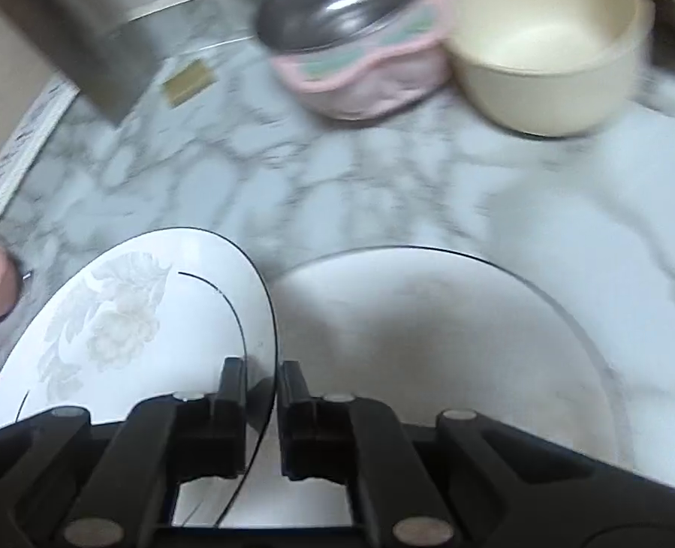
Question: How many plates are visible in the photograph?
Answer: Two plates

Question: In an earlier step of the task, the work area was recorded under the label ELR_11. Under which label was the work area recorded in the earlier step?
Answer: The work area was recorded under the label ELR_11.

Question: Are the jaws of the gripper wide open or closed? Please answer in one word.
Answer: Closed

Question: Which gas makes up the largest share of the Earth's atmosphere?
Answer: Nitrogen makes up the largest share of the Earth's atmosphere.

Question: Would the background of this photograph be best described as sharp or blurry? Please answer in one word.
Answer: Blurry

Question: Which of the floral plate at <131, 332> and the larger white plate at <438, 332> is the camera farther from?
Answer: The larger white plate

